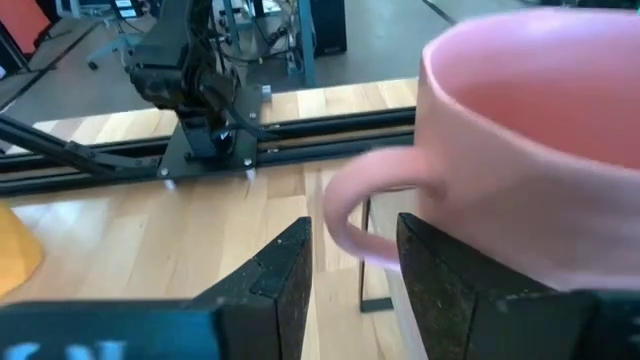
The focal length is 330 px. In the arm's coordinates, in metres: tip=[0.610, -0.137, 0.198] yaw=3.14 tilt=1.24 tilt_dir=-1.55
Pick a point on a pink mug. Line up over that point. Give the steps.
Pink mug: pixel (521, 160)
Spot straight below the gripper: (352, 235)
Error right in the picture: about 0.033 m
Error up in the picture: about -0.020 m (measured in the arm's xy plane; from this camera angle, the point appears above the landing spot)
Picture right, in the arm's axes = (cos(yaw), sin(yaw)) = (cos(3.14), sin(3.14)) = (-1.000, 0.002)
Picture up, in the arm's axes = (-sin(yaw), cos(yaw)) = (-0.002, -1.000)
Move = error right * picture right + error up * picture up = 0.033 * (-1.000, 0.002) + (-0.020) * (-0.002, -1.000) = (-0.033, 0.020) m
Target = tip + move = (0.610, -0.137) + (-0.033, 0.020) = (0.577, -0.117) m
Length of the move = sqrt((-0.033)^2 + 0.020^2) = 0.039 m
Lined up before the move (within 0.02 m)? 0.039 >= 0.02, so no
